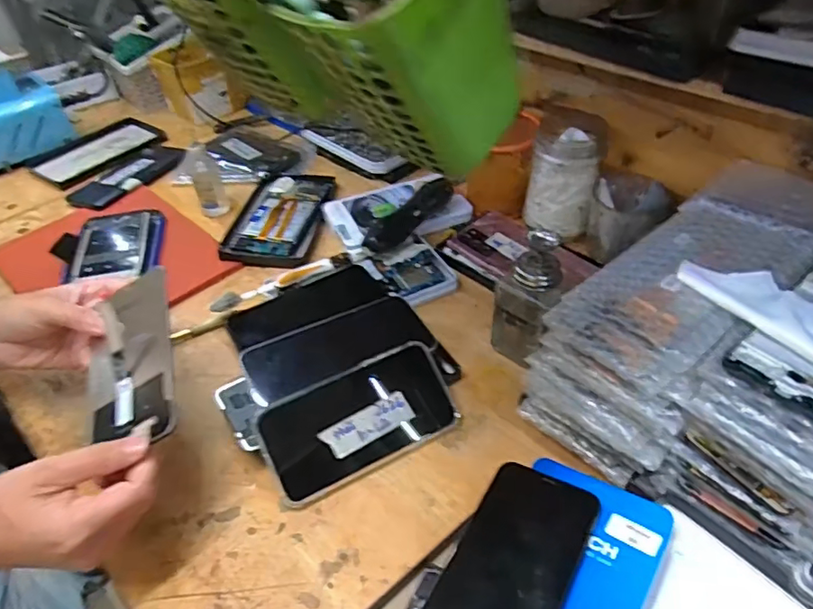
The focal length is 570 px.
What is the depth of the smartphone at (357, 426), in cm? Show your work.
Opposite edges: (268, 465), (442, 379)
Actual span parallel to the image plane ≈ 15.5 cm
Span in the image = √((442 - 268)² + (465 - 379)²) = 194 px
Distance from the camera = focal length · actual span / span in the image = 570 · 15.5 / 194 = 45.5 cm
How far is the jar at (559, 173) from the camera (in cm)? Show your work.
Opposite edges: (581, 110), (547, 230)
Actual span parallel to the image plane ≈ 13.5 cm
Span in the image = √((581 - 547)² + (230 - 110)²) = 125 px
Distance from the camera = focal length · actual span / span in the image = 570 · 13.5 / 125 = 61.6 cm
